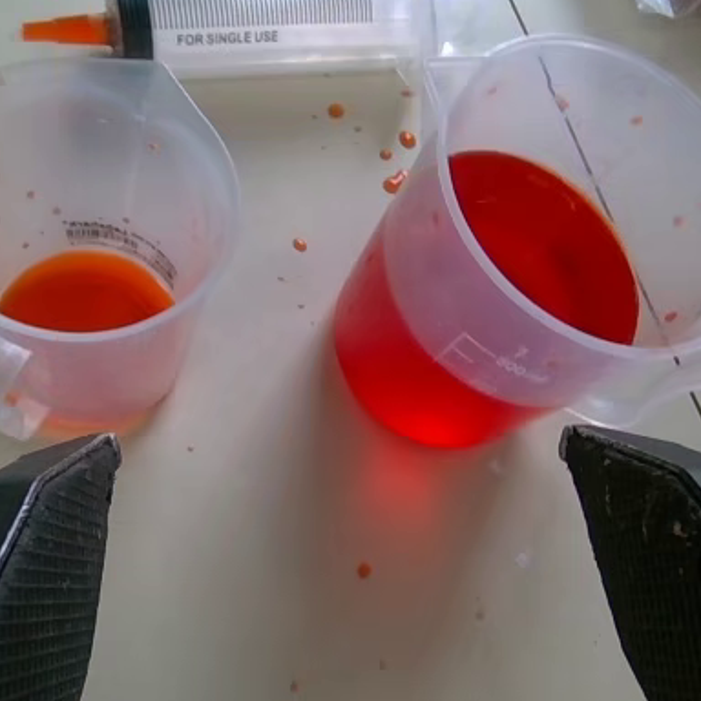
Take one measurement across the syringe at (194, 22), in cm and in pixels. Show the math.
Real span: about 16.1 cm
Opposite edges: (30, 22), (442, 22)
Span in the image = 442 - 30 = 412 px
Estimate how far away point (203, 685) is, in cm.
21.6
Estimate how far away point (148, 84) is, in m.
0.18
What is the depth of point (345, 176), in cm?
27.9
